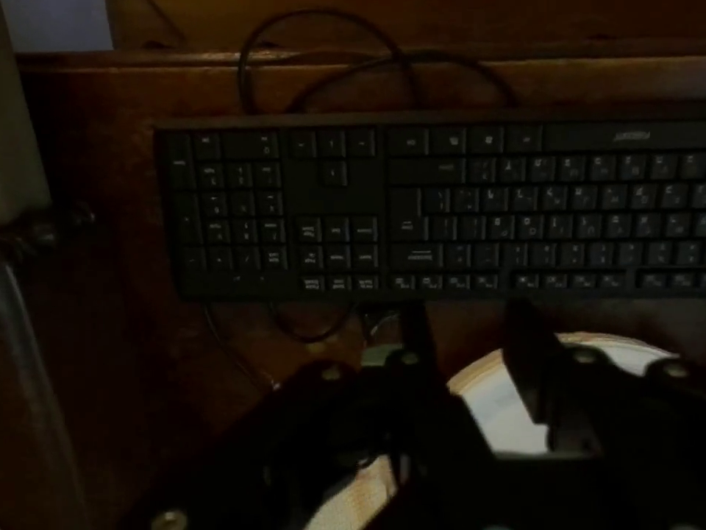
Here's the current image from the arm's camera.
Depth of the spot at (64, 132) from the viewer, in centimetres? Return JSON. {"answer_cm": 38.7}
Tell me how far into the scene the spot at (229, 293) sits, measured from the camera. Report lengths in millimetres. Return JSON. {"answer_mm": 389}
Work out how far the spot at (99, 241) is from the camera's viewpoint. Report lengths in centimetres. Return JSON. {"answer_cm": 40.4}
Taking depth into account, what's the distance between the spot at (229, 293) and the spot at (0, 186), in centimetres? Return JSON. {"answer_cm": 15.4}
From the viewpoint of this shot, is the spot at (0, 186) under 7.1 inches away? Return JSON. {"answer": false}
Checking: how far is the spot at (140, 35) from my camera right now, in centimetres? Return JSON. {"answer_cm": 122.0}
